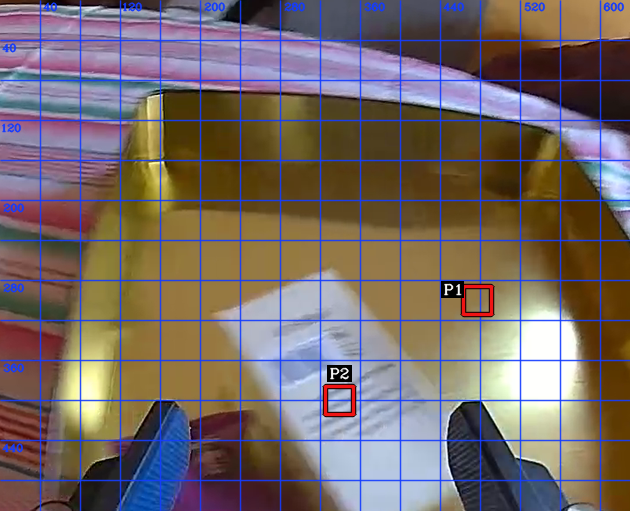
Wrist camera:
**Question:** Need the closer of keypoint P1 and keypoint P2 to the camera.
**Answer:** Keypoint P2.

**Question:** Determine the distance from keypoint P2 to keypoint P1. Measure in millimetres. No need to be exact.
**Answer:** About 135 millimetres.

